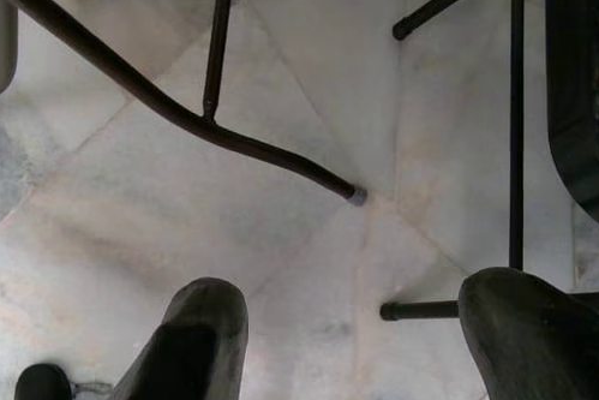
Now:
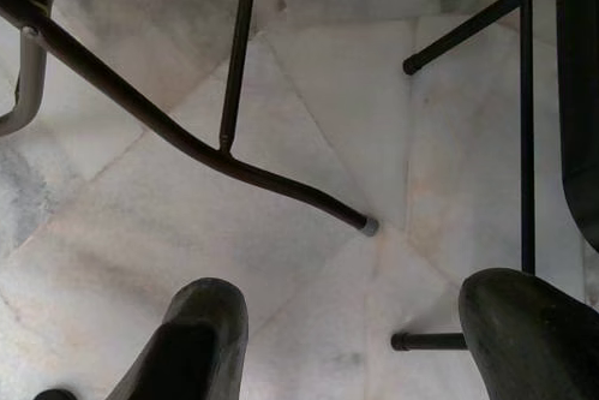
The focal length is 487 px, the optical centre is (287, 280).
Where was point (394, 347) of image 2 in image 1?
[383, 317]
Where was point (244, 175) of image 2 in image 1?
[231, 145]
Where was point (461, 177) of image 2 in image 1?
[451, 145]
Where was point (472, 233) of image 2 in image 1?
[461, 202]
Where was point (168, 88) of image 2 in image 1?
[151, 55]
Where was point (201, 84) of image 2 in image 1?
[185, 52]
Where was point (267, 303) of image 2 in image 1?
[255, 274]
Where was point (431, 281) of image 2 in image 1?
[420, 251]
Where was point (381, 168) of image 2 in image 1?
[369, 137]
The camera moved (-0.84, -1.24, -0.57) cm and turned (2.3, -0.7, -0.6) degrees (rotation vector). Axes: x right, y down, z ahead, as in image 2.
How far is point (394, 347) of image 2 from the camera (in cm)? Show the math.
In image 1: (383, 317)
Lens distortion: small
Without the rotation = (383, 317) rotated by (-2.3, 0.7, 0.6) degrees = (389, 338)
Parallax in y = 338 - 347 = -9 px, too small to triangulate
Depth ≈ 65.2 cm
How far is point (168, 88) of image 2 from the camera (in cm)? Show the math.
In image 1: (151, 55)
Lens distortion: small
Without the rotation = (151, 55) rotated by (-2.3, 0.7, 0.6) degrees = (162, 78)
Parallax in y = 78 - 88 = -10 px
Pixels from centre = 78 - 280 = -202 px
Depth = (focal length · move down - pixels from centre · move ahead) / parallax = (487 · (-1.24) - (-202) · (-0.57)) / (-10) = (-603.88 - 115.14) / (-10) = -719.02 / (-10) = 71.9 cm
